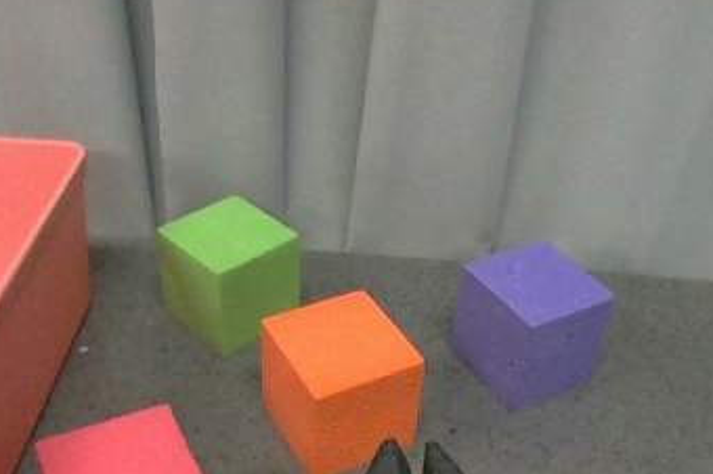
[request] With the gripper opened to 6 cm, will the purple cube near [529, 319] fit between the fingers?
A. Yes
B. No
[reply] B.
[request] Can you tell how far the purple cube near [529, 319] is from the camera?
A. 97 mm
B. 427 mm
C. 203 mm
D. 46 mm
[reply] B.
